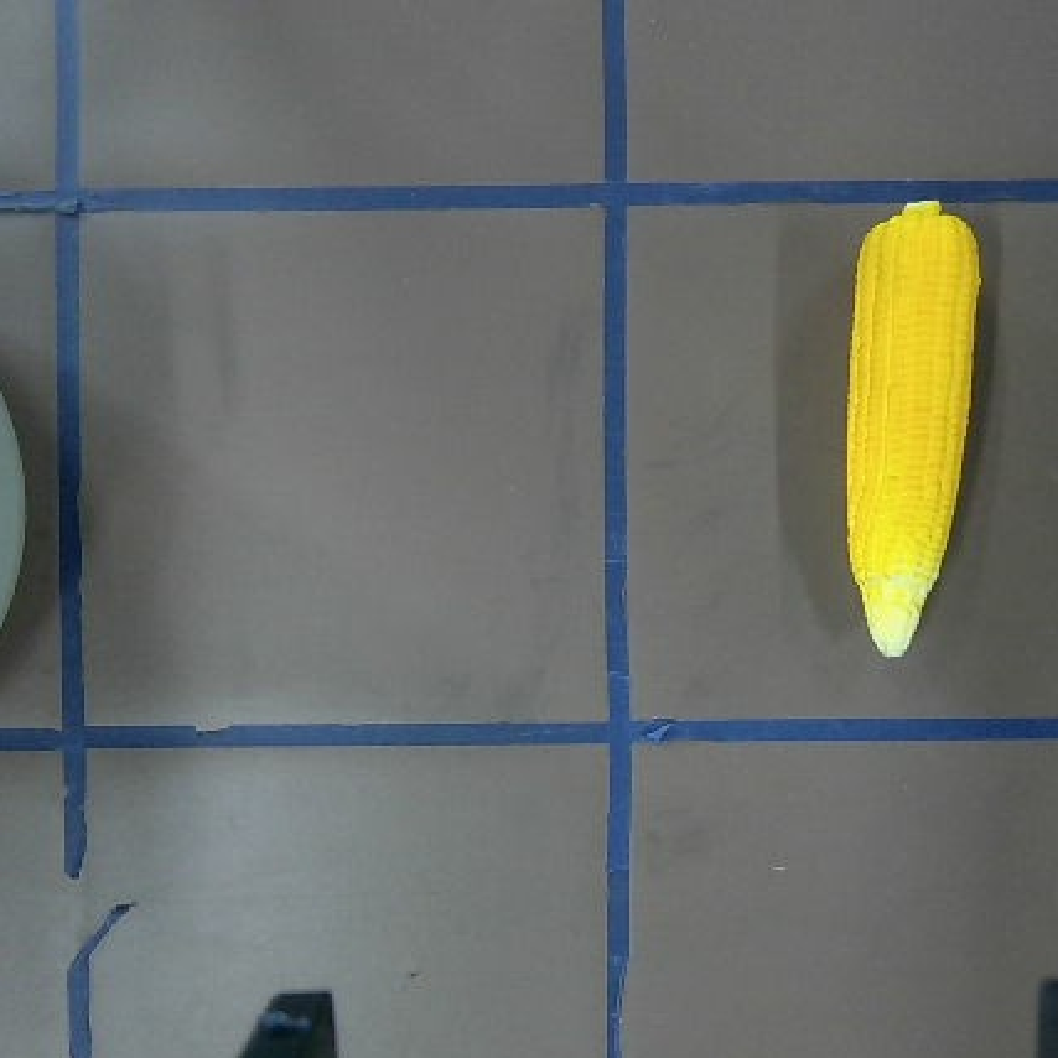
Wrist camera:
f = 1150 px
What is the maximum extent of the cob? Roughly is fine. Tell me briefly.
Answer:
I'd say 19 centimetres.
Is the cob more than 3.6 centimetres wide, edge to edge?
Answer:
Yes.
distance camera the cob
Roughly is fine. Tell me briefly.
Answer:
Roughly 46 centimetres.
